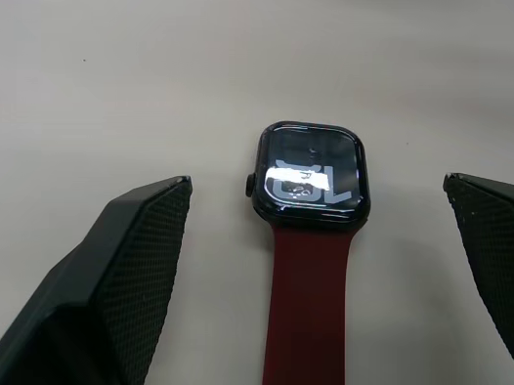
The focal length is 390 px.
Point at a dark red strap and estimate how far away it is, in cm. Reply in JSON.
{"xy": [305, 351], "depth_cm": 9.5}
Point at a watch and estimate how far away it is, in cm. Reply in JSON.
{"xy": [307, 187], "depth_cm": 11.1}
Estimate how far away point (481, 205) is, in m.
0.09
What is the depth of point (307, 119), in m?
0.14
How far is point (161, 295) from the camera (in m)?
0.08
